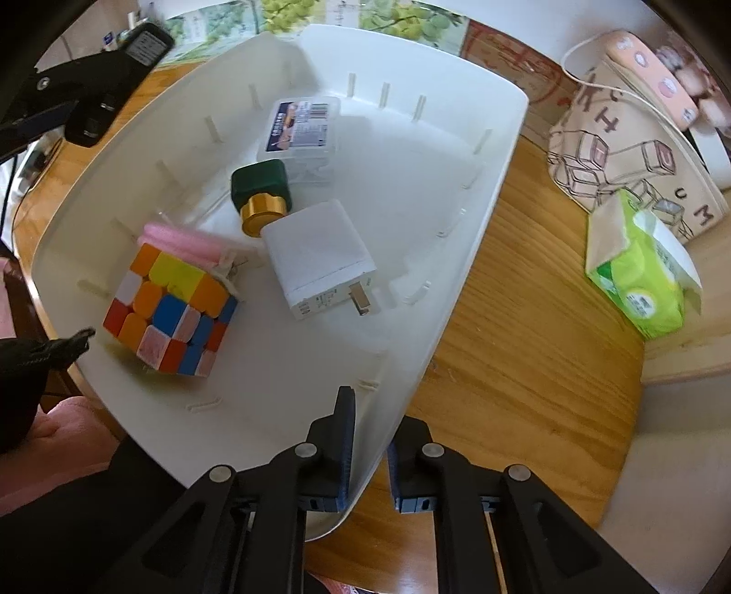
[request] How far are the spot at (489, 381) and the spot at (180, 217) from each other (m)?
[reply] 0.338 m.
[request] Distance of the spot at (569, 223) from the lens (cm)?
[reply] 29.5 cm.
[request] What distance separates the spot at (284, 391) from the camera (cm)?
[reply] 20.5 cm.
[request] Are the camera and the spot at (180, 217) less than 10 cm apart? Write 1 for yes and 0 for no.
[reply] 0
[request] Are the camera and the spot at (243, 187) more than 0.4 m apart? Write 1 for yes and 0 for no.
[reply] 0
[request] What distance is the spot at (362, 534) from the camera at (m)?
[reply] 0.195 m.
